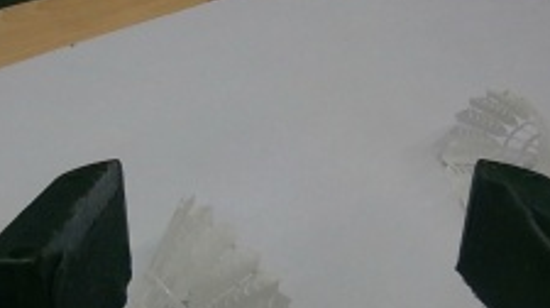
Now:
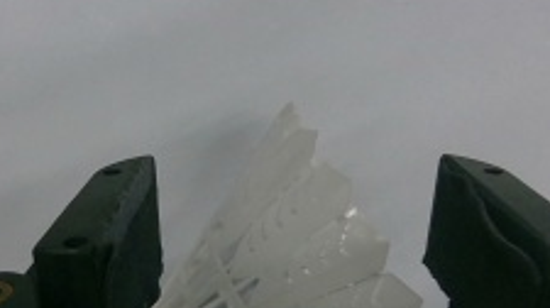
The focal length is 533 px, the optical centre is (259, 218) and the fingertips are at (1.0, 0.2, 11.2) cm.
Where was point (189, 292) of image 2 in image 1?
[148, 306]
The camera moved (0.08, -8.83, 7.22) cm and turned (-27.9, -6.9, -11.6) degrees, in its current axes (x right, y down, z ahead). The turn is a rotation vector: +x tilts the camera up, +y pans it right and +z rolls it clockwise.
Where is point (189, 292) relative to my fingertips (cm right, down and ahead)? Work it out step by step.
In image 1: (148, 306)
Lens distortion: small
Without the rotation = (148, 306) rotated by (27.9, 6.9, 11.6) degrees = (222, 23)
Parallax in y = 23 - 292 = -269 px
Pixels from centre = 23 - 218 = -195 px
Depth = (focal length × move down - pixels from centre × move ahead) / parallax = (533 × (-8.83) - (-195) × 7.22) / (-269) = (-4706.39 - (-1407.9)) / (-269) = -3298.49 / (-269) = 12.3 cm
Right of the camera = (x - centre x) × depth / focal length = (189 - 259) × 12.3 / 533 = -1.6 cm
Down from the camera = (y - centre y) × depth / focal length = (292 - 218) × 12.3 / 533 = 1.7 cm
From the fingertips = (right, down, depth) - fingertips = (-1.6, 1.7, 12.3) - (1.0, 0.2, 11.2) = (-2.6, 1.5, 1.1) cm
Would the fingertips close on that exact spot? maybe
